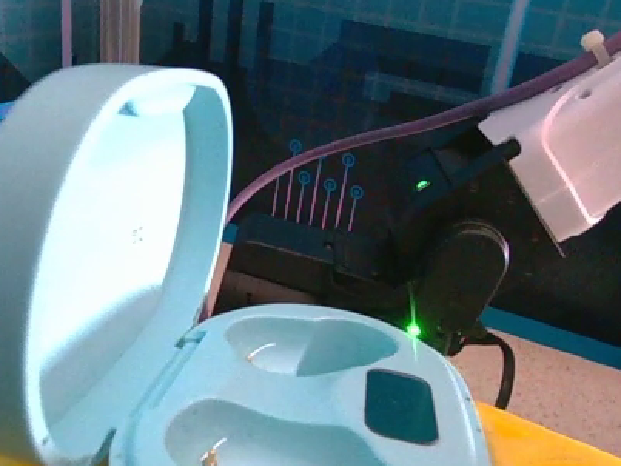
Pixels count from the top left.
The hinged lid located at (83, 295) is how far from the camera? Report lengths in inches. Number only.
2.7
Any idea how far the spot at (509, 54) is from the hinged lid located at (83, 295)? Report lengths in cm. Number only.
65.2
